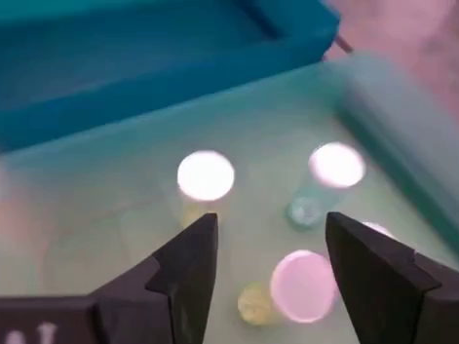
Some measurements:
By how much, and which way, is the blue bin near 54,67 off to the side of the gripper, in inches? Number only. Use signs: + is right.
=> -6
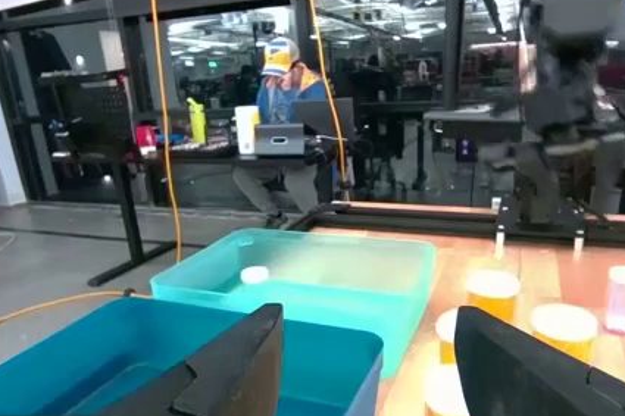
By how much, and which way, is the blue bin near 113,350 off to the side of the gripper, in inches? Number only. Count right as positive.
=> -8
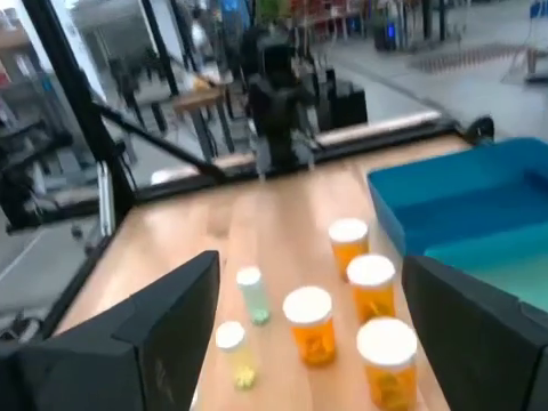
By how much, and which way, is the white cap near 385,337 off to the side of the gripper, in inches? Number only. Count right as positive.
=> 3
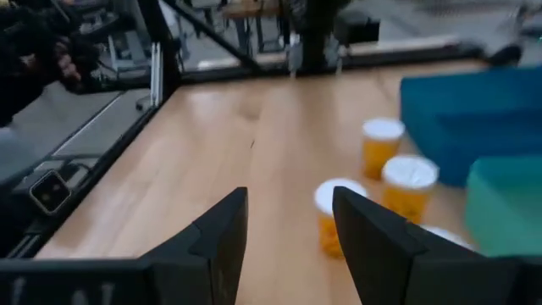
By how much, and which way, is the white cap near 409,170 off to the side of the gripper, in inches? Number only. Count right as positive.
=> 5
